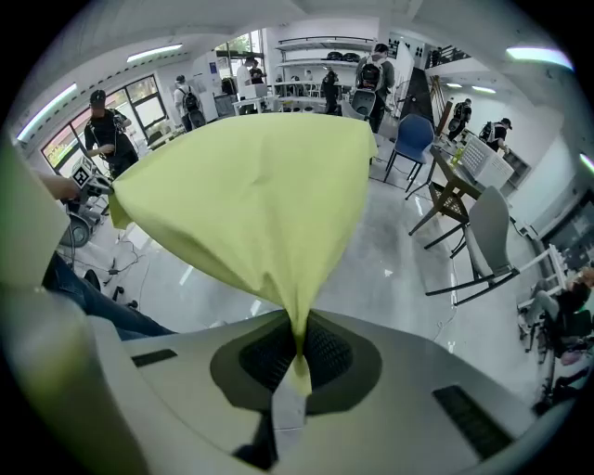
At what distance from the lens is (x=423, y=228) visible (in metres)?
1.373

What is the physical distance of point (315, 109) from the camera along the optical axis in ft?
9.806

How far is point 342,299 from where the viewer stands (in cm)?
103.1

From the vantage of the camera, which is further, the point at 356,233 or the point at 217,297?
the point at 356,233

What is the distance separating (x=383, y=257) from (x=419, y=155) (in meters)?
1.602

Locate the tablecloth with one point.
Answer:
(251, 205)

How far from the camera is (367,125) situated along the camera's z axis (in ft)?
1.707

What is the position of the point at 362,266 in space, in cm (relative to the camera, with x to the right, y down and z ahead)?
(55.6, 23.3, 116.8)

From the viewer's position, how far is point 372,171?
6.564 ft

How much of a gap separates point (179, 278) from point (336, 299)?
1.477 meters

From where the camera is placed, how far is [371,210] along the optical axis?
1.528m

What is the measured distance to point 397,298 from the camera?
997mm

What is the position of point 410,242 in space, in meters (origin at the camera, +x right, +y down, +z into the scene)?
(1.188, 0.026, 1.279)

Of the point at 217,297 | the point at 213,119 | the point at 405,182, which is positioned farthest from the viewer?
the point at 213,119

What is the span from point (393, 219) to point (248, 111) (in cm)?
404.0

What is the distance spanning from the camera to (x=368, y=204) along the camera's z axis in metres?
1.581

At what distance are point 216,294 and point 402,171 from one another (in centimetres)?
321.6

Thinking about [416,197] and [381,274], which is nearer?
[381,274]
